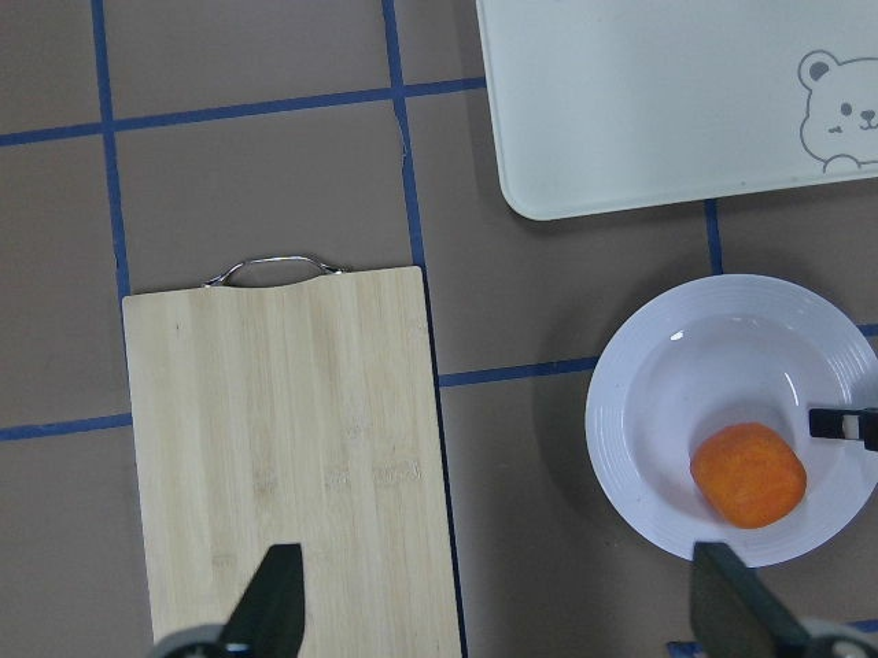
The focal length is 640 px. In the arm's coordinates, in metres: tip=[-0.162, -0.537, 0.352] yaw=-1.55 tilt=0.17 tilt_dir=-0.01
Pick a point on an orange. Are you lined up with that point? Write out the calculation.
Orange: at (748, 473)
Where the gripper would land: (460, 428)
Gap right in the picture ≈ 0.201 m
Gap up in the picture ≈ -0.030 m
Picture right, in the arm's axes = (cos(yaw), sin(yaw)) = (cos(-1.55), sin(-1.55)) = (0.021, -1.000)
Picture up, in the arm's axes = (-sin(yaw), cos(yaw)) = (1.000, 0.021)
Move = gap right × picture right + gap up × picture up = 0.201 × (0.021, -1.000) + (-0.030) × (1.000, 0.021) = (-0.026, -0.202) m
New position = tip + move = (-0.162, -0.537) + (-0.026, -0.202) = (-0.188, -0.739) m
Length of the move = √((-0.026)² + (-0.202)²) = 0.204 m
Lined up (within 0.02 m)? 0.204 ≥ 0.02, so no
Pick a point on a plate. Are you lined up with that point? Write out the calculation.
Plate: at (730, 348)
Where the gripper would land: (460, 428)
Gap right in the picture ≈ 0.213 m
Gap up in the picture ≈ 0.060 m
Picture right, in the arm's axes = (cos(yaw), sin(yaw)) = (cos(-1.55), sin(-1.55)) = (0.021, -1.000)
Picture up, in the arm's axes = (-sin(yaw), cos(yaw)) = (1.000, 0.021)
Move = gap right × picture right + gap up × picture up = 0.213 × (0.021, -1.000) + 0.060 × (1.000, 0.021) = (0.064, -0.212) m
New position = tip + move = (-0.162, -0.537) + (0.064, -0.212) = (-0.098, -0.749) m
Length of the move = √(0.064² + (-0.212)²) = 0.221 m
Lined up (within 0.02 m)? 0.221 ≥ 0.02, so no
